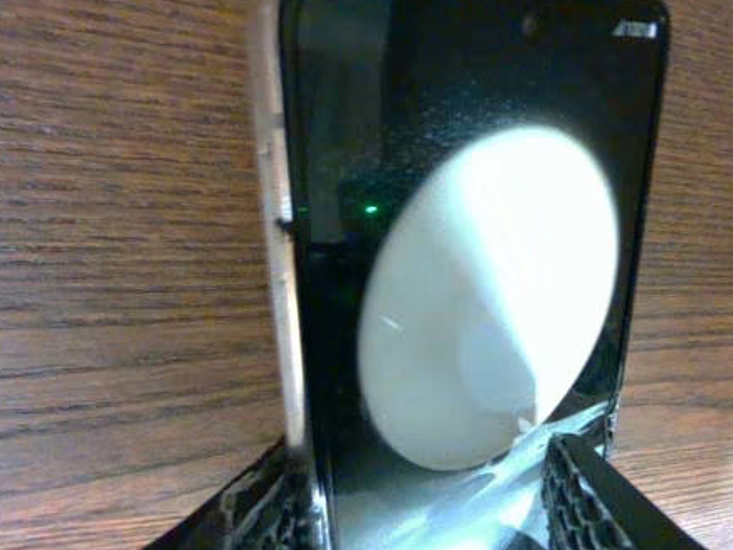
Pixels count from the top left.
(1) need to line up on the phone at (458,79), how much each way
Answer in inches.
Solution: Just 0.1 inches to the right and 2.4 inches up.
(2) Camera distance of the phone in inches?
Solution: About 3.2 inches.
